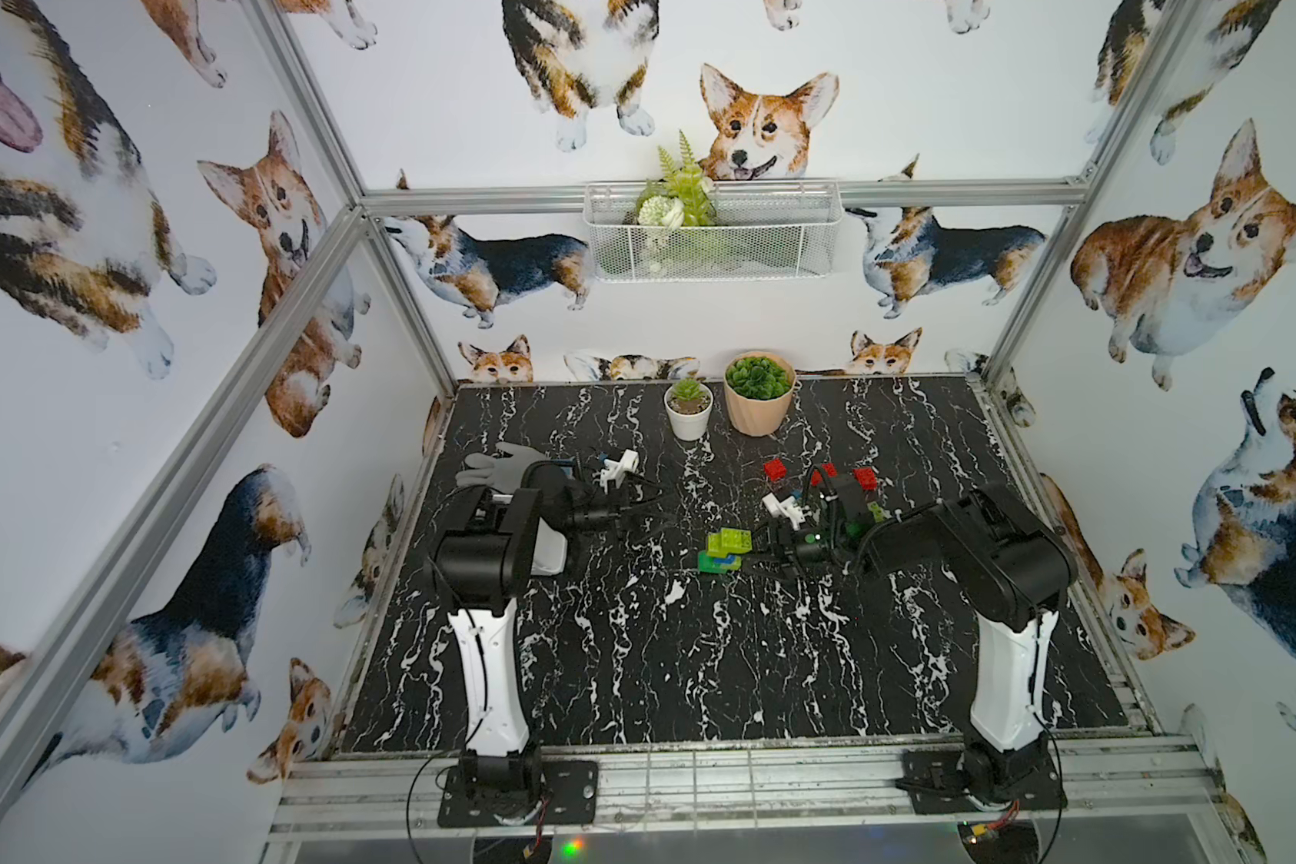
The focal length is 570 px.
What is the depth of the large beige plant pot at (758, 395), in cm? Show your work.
Opposite edges: (722, 395), (793, 395)
Physical size ≈ 13.1 cm
Apparent size = 793 − 722 = 71 px
Distance from the camera = focal length × physical size / apparent size = 570 × 13.1 / 71 = 105.2 cm
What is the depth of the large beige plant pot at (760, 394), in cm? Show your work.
Opposite edges: (760, 350), (760, 439)
Physical size ≈ 17.1 cm
Apparent size = 439 − 350 = 89 px
Distance from the camera = focal length × physical size / apparent size = 570 × 17.1 / 89 = 109.5 cm
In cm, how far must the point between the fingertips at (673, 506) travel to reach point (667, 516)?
4.9
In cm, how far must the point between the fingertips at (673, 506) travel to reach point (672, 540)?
11.5
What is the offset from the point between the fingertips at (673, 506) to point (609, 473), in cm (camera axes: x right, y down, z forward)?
-10.5, -5.0, 1.9
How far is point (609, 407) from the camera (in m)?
1.205
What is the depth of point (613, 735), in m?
0.804
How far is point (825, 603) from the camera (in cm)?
92.3
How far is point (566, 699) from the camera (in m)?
0.833
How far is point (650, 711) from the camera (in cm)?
82.1
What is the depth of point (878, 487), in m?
1.070
